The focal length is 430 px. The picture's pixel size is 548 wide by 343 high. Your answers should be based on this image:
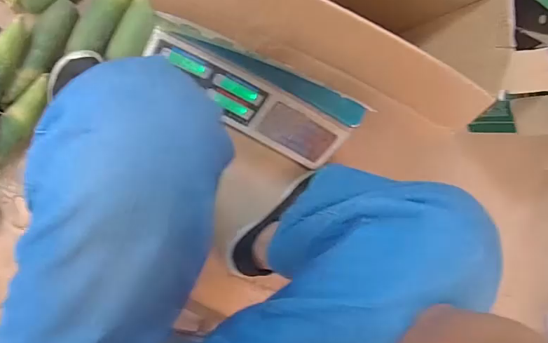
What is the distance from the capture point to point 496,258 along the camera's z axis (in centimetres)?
30.0

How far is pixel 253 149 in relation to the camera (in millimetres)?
719

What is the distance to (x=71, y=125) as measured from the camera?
0.695ft

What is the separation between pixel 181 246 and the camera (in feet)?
0.811

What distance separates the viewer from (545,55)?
557 millimetres

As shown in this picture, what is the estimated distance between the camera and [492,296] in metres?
0.293
